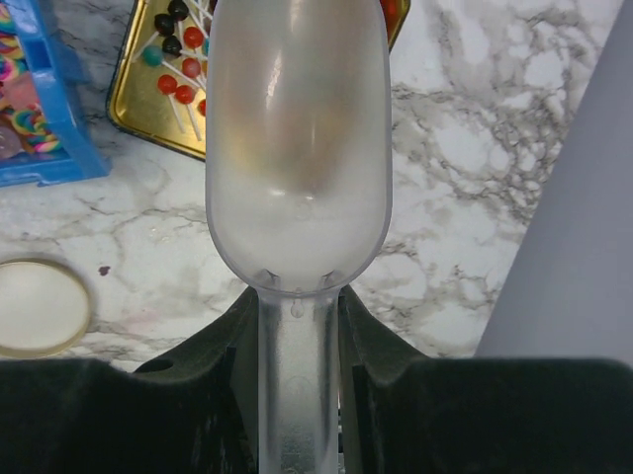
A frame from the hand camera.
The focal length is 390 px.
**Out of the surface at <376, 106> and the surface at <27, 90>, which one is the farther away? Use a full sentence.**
Of the surface at <376, 106> and the surface at <27, 90>, the one with the larger depth is the surface at <27, 90>.

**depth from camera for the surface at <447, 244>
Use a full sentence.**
From the viewpoint of this photo, the surface at <447, 244> is 44.1cm away.

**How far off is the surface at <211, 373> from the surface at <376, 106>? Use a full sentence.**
Measured point to point, the surface at <376, 106> and the surface at <211, 373> are 9.0cm apart.

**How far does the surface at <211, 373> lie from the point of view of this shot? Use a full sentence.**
The z-distance from the camera to the surface at <211, 373> is 6.6cm.

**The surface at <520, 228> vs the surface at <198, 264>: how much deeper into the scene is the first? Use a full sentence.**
Subtracting the depth of the surface at <198, 264> from that of the surface at <520, 228> gives 13.1cm.

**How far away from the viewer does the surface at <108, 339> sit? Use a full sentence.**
In camera coordinates, the surface at <108, 339> has a depth of 33.7cm.

